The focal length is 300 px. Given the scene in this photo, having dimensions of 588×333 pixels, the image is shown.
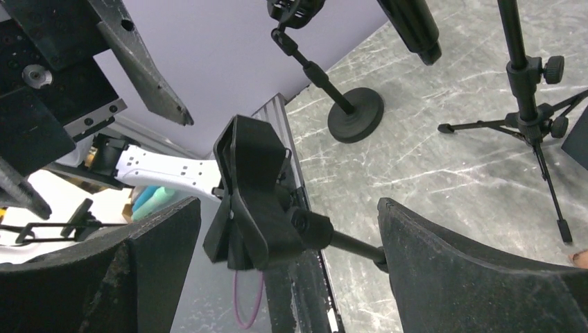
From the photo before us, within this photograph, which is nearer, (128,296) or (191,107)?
(128,296)

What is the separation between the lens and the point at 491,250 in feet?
0.27

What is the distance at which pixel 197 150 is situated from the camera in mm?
839

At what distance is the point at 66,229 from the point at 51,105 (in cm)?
245.9

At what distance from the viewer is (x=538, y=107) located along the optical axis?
1.005 feet

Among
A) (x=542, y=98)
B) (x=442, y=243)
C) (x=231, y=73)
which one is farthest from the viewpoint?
(x=231, y=73)

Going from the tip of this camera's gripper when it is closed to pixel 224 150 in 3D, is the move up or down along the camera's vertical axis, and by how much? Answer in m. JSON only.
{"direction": "up", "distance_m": 0.026}

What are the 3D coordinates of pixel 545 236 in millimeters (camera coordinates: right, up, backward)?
(262, -76, -317)

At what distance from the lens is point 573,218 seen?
1.010ft

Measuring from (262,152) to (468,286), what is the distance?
0.11 m

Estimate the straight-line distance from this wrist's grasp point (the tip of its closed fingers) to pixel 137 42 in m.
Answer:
0.15

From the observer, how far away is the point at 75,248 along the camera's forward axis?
0.271ft

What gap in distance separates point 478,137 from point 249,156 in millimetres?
365

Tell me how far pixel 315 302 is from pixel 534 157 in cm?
35.0

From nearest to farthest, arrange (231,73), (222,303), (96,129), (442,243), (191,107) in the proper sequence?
1. (442,243)
2. (96,129)
3. (222,303)
4. (231,73)
5. (191,107)

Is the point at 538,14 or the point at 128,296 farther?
the point at 538,14

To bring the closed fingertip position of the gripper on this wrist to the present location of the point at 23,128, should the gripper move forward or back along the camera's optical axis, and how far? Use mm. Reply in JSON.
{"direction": "forward", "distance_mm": 44}

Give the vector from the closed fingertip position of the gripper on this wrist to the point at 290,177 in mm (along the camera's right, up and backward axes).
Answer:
(-13, -5, -447)

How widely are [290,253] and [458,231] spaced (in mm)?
310

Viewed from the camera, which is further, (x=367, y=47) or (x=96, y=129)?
(x=367, y=47)

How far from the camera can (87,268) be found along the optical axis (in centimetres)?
7.0

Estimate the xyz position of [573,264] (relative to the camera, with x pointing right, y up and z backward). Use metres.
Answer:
(0.270, -0.098, -0.294)

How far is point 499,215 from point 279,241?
32.5 centimetres

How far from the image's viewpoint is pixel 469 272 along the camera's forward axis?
6.8 centimetres

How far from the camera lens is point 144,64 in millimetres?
198

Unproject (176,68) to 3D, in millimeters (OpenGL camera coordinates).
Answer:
(-263, 207, -640)

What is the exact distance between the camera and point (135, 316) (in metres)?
0.09
